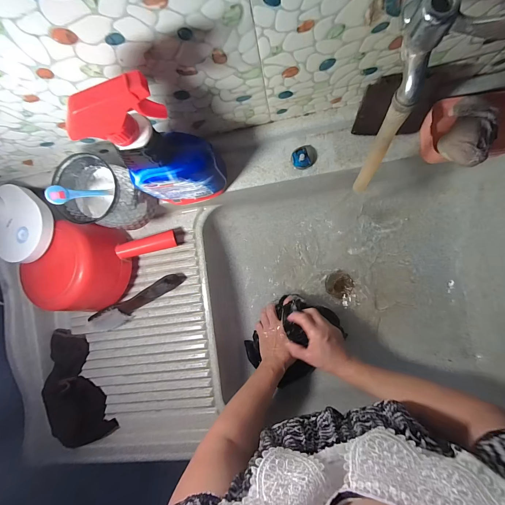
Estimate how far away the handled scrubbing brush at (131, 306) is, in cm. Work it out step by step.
Edges: (91, 328), (186, 277)
Real span across the line of sight ≈ 21.5 cm
Span in pixels = √((186 − 91)² + (328 − 277)²) = 108 px
Focal length ≈ 280 px
Distance from the camera = focal length × real span / span in pixels = 280 × 21.5 / 108 = 55.7 cm
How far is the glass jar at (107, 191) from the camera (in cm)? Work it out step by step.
Edges: (53, 174), (152, 217)
Real span across the line of sight ≈ 17.8 cm
Span in pixels = √((152 − 53)² + (217 − 174)²) = 108 px
Distance from the camera = focal length × real span / span in pixels = 280 × 17.8 / 108 = 46.1 cm
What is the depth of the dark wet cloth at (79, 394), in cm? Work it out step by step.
Edges: (53, 331), (93, 442)
Real span across the line of sight ≈ 23.9 cm
Span in pixels = √((93 − 53)² + (442 − 331)²) = 118 px
Distance from the camera = focal length × real span / span in pixels = 280 × 23.9 / 118 = 56.7 cm
